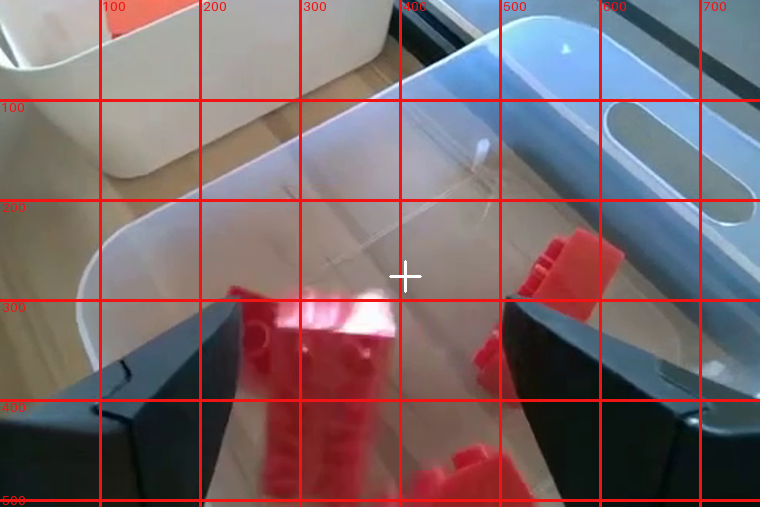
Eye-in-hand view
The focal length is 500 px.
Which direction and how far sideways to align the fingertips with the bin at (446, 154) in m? Probably 0.048 m to the right.
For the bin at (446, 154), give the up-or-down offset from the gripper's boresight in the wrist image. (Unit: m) Shift 0.004 m up to line up.
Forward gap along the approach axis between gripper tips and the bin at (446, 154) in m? 0.155 m more.
